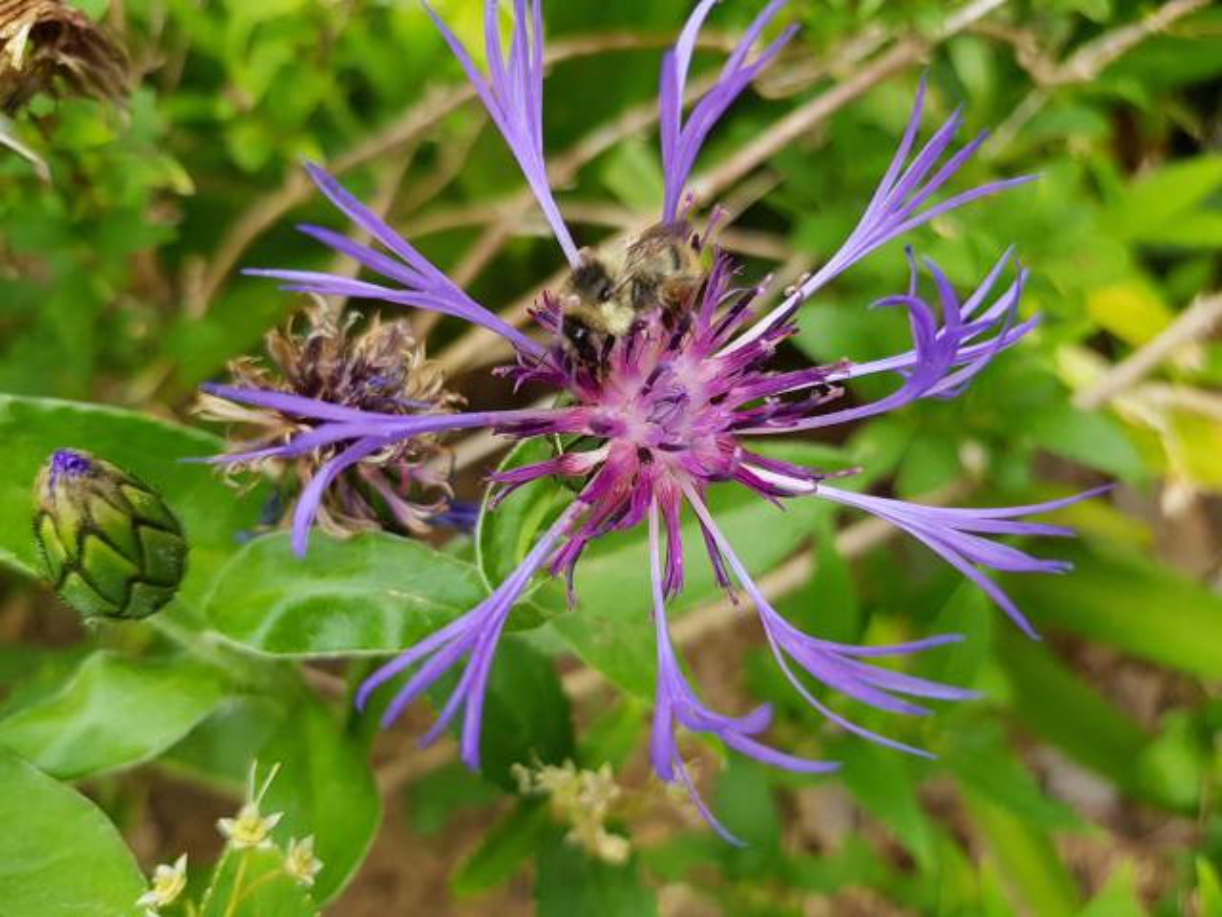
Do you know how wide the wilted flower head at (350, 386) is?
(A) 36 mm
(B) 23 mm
(B) 23 mm

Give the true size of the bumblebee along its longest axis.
14 mm.

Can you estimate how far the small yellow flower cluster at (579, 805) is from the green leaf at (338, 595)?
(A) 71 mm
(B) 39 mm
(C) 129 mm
(B) 39 mm

